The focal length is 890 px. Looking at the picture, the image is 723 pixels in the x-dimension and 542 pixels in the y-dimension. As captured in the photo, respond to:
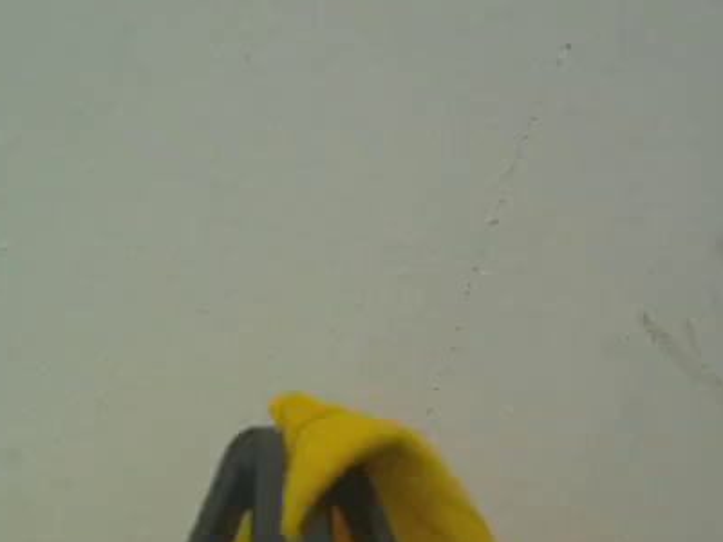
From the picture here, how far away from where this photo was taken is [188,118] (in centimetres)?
19.0

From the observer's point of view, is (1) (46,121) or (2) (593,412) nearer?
(1) (46,121)

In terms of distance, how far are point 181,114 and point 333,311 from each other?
0.054 m

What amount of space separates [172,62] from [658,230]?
0.378 ft

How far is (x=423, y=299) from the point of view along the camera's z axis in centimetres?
20.2

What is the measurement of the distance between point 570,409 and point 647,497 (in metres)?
0.030

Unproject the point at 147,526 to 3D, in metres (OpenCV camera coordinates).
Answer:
(-0.048, 0.058, 0.195)

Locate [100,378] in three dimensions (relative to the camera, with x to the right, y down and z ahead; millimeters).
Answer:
(-58, 24, 191)

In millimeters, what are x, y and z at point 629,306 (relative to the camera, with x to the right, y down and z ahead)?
(62, 8, 210)

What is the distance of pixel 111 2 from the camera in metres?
0.185

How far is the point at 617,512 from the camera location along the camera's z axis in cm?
21.3

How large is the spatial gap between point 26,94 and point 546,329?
0.125 metres

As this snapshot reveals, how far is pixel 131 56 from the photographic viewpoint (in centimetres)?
18.6

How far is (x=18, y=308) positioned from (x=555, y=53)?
0.425 ft

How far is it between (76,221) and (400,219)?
70mm

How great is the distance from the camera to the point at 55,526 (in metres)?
0.192

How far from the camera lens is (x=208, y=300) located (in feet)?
0.636

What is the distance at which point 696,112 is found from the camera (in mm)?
208

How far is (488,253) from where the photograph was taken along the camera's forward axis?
203 millimetres
